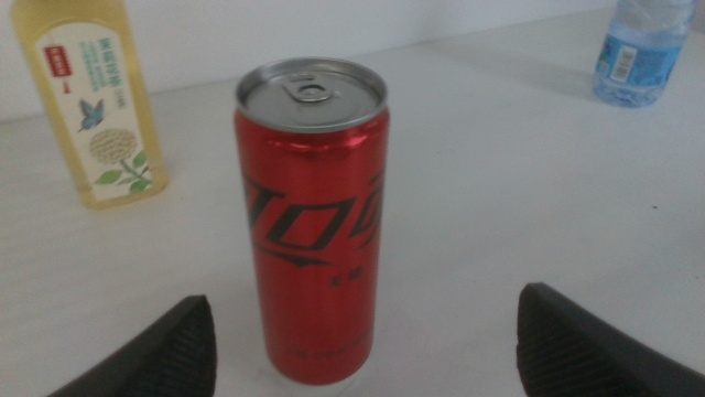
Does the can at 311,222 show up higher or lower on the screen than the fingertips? Higher.
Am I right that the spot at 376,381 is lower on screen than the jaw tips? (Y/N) Y.
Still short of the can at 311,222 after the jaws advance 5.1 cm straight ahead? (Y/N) Y.
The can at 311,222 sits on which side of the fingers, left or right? Left.
